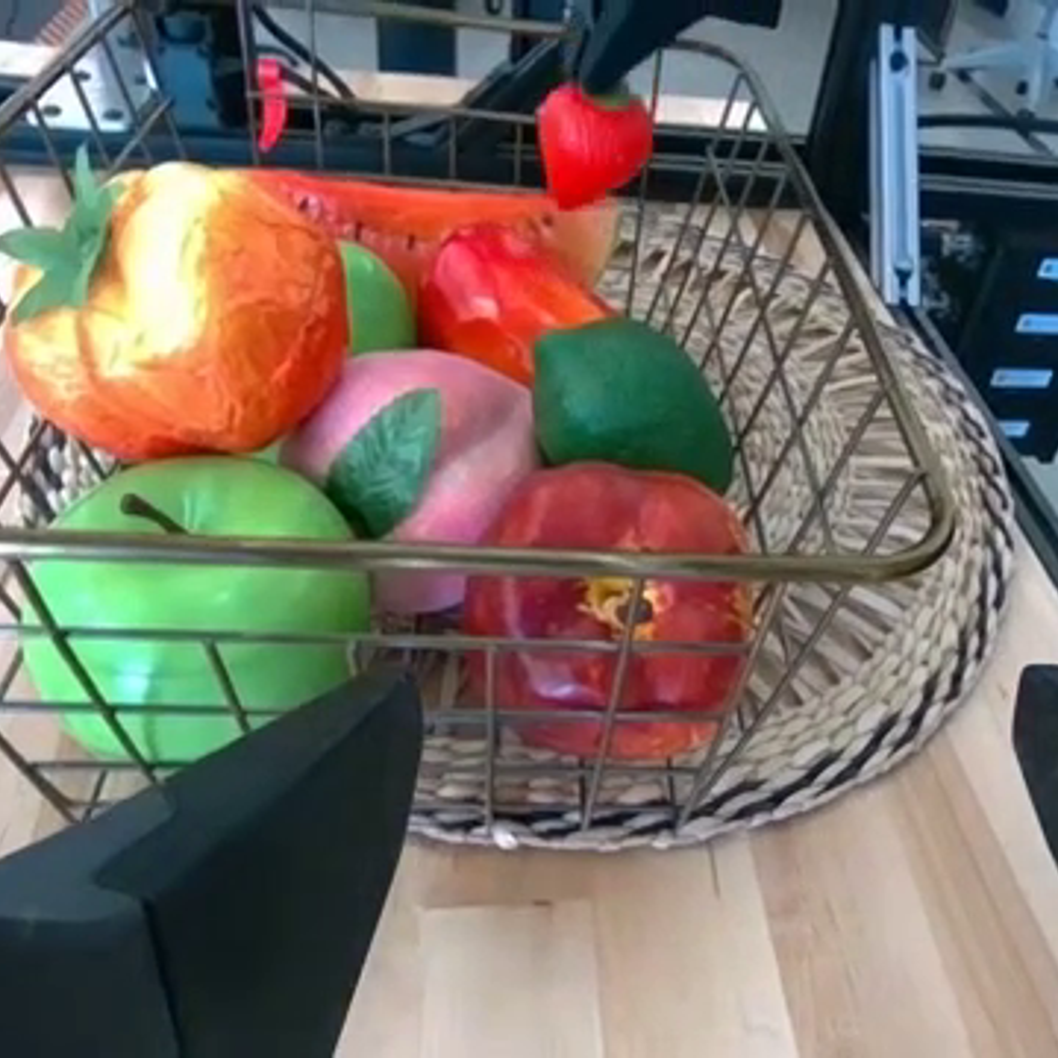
Prompt: What's the actual width across the small red berry in inches? Tell me briefly.
Response: roughly 1.5 inches

